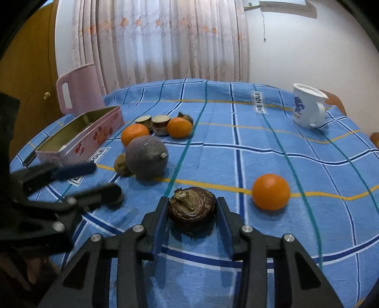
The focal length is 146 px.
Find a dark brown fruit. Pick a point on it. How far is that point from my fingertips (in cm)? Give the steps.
Where the fingertips would meet: at (192, 203), depth ≈ 12.9 cm
Dark brown fruit: at (192, 210), depth ≈ 10.2 cm
Forward = object depth − fingertip depth = 10.2 − 12.9 = -2.7 cm
Right of the fingertips ≈ 0.0 cm
Down from the fingertips ≈ -0.3 cm
Distance = √(forward² + right² + down²) = √((-2.7)² + 0.0² + (-0.3)²) = 2.7 cm
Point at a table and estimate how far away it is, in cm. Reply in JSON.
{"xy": [282, 224], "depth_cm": 10.7}
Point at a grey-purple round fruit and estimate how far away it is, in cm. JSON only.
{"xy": [146, 156], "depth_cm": 14.4}
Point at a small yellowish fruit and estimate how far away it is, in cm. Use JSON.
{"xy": [121, 164], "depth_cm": 16.6}
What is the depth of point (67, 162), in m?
0.167
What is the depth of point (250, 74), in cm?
204.2
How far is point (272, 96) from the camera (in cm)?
34.6
